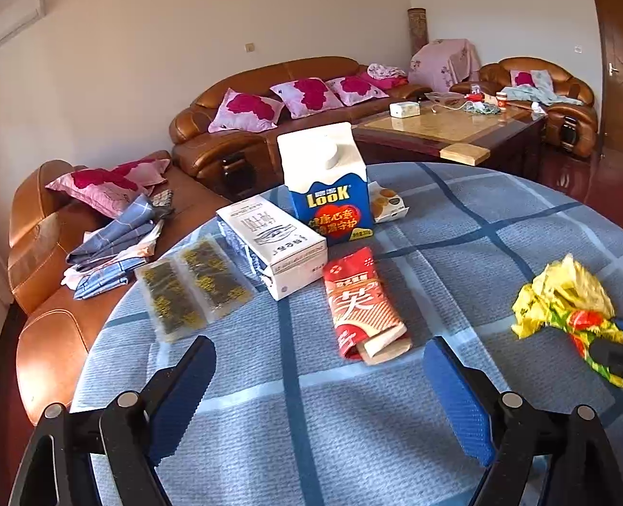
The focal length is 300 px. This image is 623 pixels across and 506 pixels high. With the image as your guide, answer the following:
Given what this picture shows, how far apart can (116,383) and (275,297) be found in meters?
0.154

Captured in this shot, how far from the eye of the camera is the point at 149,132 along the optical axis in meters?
2.016

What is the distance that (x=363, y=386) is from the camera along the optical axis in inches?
6.40

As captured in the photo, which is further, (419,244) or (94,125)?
(94,125)

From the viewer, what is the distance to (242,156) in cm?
163.6

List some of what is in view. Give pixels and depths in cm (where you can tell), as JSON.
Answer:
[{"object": "white box", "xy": [271, 244], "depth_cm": 23.9}, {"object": "glass-topped coffee table", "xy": [453, 124]}, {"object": "red snack wrapper", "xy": [362, 306], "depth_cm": 19.1}, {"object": "bag", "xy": [558, 296], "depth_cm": 14.0}, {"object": "blue LOOK carton", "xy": [328, 186], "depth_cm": 25.4}, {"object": "small biscuit pack", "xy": [388, 203], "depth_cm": 28.8}]

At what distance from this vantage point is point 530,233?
22.8cm

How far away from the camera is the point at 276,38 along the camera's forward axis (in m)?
2.248

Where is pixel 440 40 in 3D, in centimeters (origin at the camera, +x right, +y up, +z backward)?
(158.0, 267.4, -272.4)

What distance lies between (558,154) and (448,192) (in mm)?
2499

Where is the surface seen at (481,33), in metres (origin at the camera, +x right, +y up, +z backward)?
(2.010, 2.679, -2.371)

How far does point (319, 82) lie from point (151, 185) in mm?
1564

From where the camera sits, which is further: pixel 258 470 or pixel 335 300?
pixel 335 300

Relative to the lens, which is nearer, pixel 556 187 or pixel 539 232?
pixel 539 232

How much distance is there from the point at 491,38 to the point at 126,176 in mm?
3903

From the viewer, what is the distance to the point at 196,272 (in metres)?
0.278

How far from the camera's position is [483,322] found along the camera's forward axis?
17.5 cm

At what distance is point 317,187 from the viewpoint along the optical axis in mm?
252
